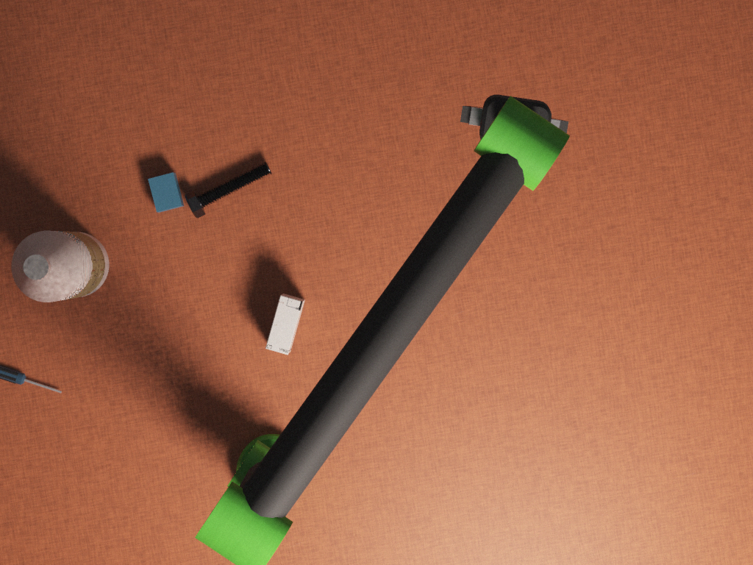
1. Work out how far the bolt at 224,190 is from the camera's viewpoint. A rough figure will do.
2.6 meters
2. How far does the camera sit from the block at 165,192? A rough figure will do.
2.6 meters
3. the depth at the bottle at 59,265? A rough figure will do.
2.3 meters
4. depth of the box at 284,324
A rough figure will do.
2.5 meters
